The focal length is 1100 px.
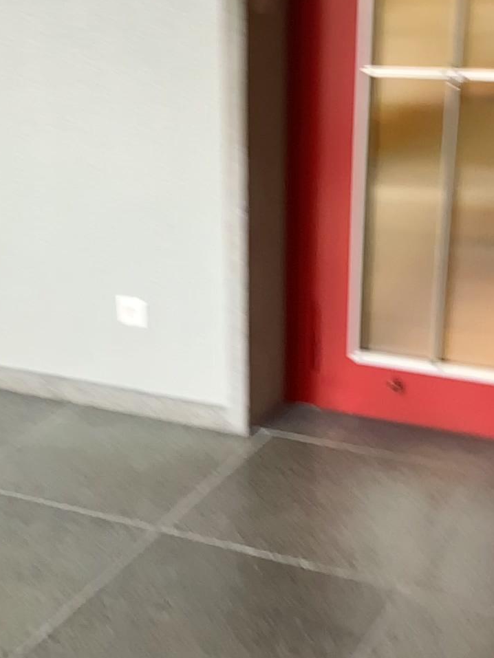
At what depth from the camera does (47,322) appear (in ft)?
12.1

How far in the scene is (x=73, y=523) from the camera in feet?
9.56

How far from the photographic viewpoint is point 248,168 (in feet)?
10.6

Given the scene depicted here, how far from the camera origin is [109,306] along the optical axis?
3570 millimetres

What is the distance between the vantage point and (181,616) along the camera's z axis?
2.50 metres

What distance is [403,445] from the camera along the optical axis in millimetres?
3365

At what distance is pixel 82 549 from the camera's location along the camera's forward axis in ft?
9.15

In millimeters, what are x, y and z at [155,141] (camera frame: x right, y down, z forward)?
(-273, -554, 3321)

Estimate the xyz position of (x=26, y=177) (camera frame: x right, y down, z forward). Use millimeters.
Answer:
(-706, -481, 3562)

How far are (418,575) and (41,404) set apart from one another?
5.00ft

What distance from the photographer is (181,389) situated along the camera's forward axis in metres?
3.53

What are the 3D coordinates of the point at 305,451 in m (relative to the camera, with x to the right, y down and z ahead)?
(0.18, 0.37, 3.33)

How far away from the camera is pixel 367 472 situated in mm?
3206
